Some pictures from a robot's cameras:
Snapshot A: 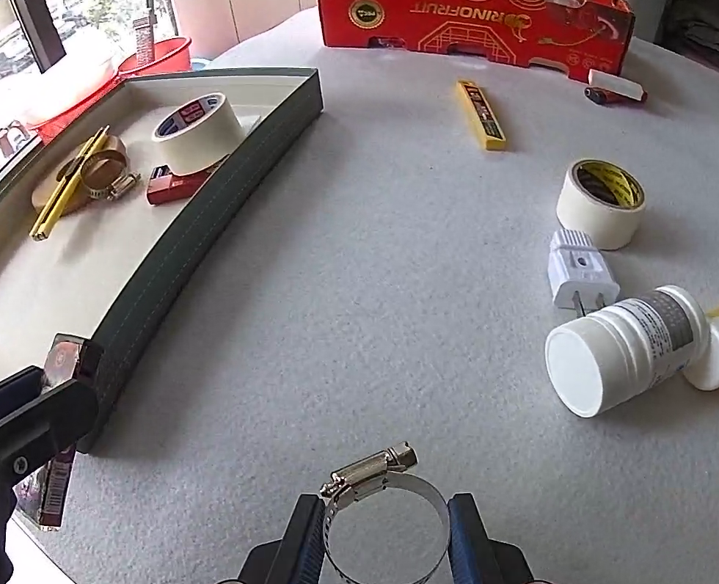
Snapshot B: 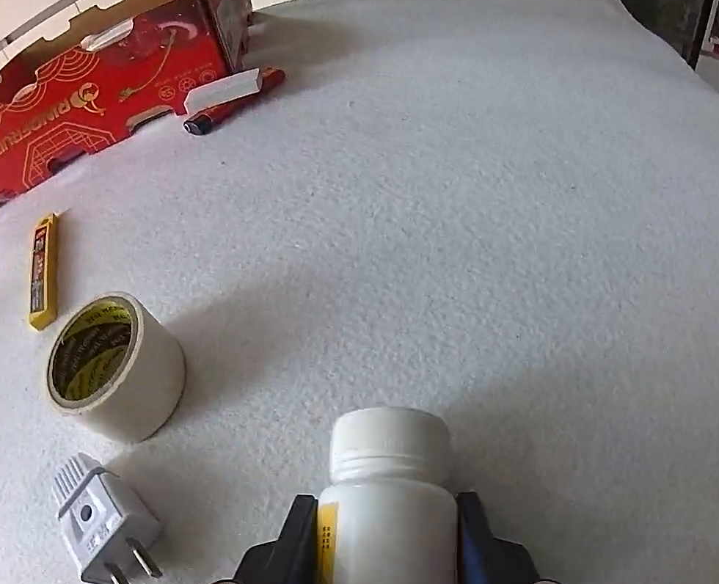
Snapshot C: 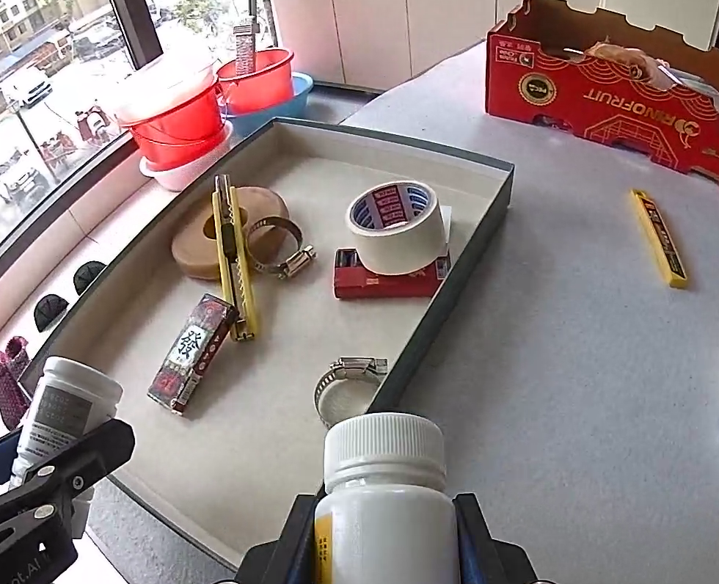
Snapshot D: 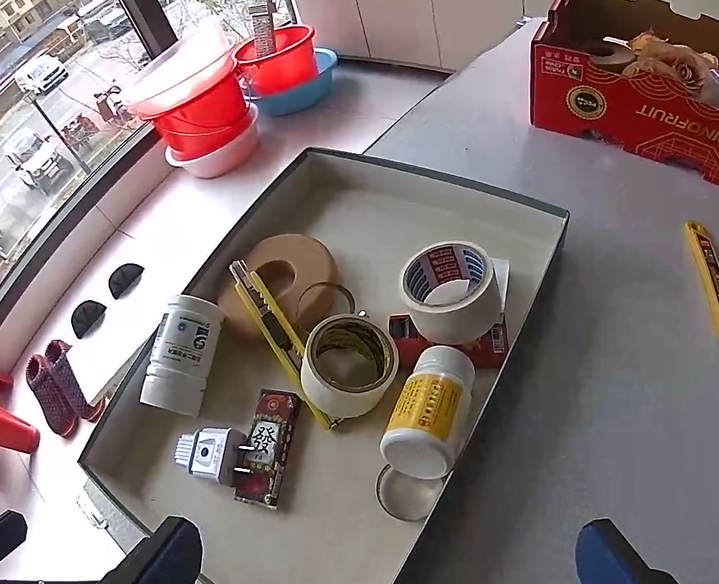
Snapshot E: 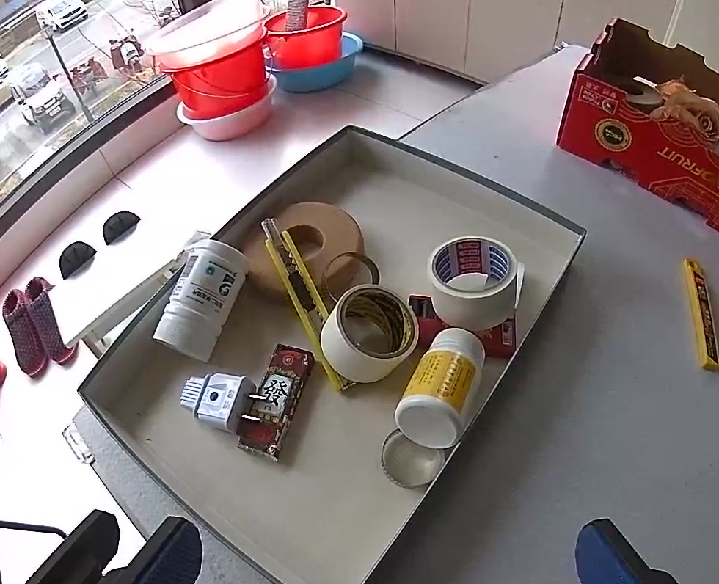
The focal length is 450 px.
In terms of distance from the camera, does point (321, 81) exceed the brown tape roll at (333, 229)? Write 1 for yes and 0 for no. 1
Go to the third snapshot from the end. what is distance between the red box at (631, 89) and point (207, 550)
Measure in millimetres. About 438 mm.
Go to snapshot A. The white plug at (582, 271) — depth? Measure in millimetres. About 197 mm.
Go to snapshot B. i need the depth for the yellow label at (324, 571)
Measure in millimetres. About 86 mm.
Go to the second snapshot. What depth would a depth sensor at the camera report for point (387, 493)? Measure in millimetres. About 90 mm.
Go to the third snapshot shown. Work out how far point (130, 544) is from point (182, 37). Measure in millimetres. About 1757 mm.
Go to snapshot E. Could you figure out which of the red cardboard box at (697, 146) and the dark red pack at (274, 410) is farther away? The red cardboard box.
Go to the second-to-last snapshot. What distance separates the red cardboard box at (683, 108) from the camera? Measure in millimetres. About 271 mm.
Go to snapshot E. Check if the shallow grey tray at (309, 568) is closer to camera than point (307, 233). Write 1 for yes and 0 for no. 1
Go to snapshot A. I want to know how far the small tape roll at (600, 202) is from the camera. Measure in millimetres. About 208 mm.
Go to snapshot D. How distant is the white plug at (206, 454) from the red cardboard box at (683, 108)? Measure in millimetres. About 420 mm.
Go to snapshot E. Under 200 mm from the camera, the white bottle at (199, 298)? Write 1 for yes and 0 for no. 0
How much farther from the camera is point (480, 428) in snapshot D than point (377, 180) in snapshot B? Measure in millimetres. 32 mm.
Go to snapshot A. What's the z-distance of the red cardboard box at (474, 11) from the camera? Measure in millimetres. About 350 mm.
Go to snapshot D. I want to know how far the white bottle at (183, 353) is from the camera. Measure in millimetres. About 249 mm.
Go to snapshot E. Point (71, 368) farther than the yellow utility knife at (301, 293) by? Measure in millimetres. About 660 mm.
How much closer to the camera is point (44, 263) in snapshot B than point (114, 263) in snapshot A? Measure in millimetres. 36 mm.
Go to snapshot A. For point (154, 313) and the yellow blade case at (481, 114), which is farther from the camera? The yellow blade case at (481, 114).
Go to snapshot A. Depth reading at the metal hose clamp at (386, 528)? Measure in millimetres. About 108 mm.
